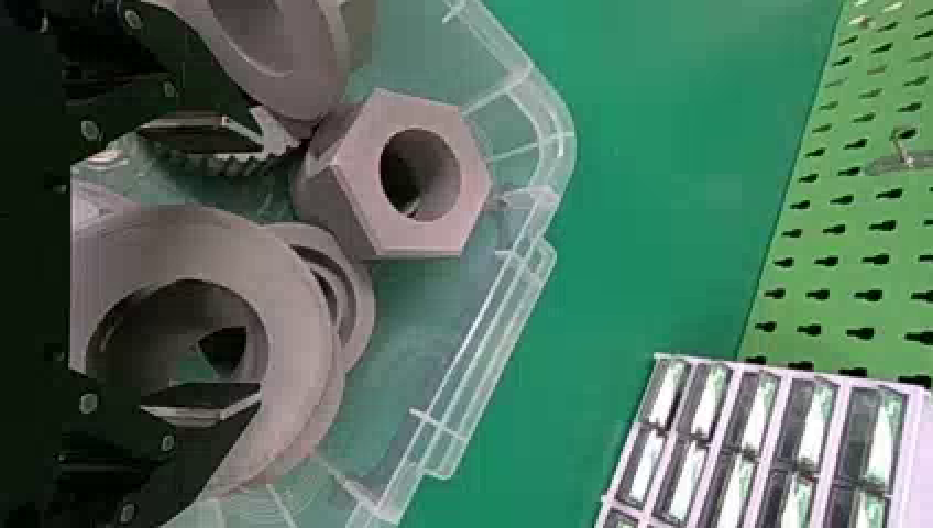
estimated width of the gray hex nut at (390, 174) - 4.0 inches
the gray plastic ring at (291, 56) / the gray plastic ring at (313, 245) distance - 3.9 inches
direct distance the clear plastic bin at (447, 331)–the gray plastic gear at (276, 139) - 5.6 inches
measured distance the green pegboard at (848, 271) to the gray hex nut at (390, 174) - 22.8 inches
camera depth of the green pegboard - 22.6 inches
